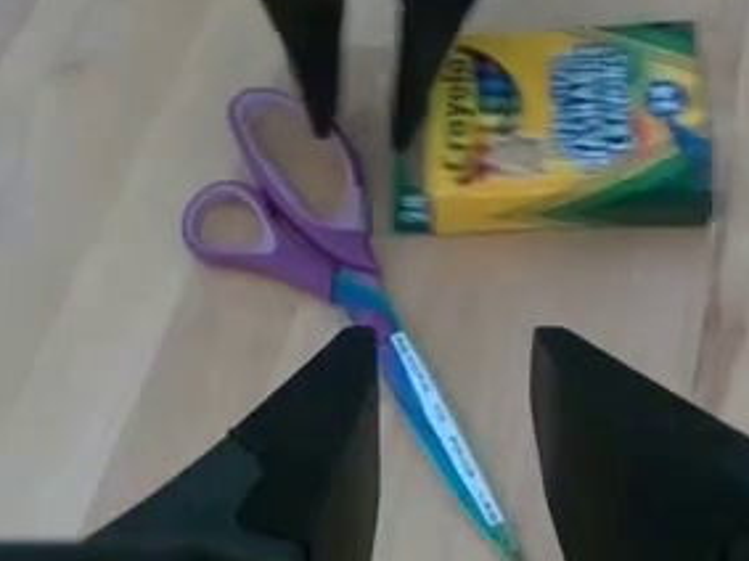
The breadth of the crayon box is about 10cm.
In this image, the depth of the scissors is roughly 32cm.
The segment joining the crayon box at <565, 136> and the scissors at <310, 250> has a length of 10cm.
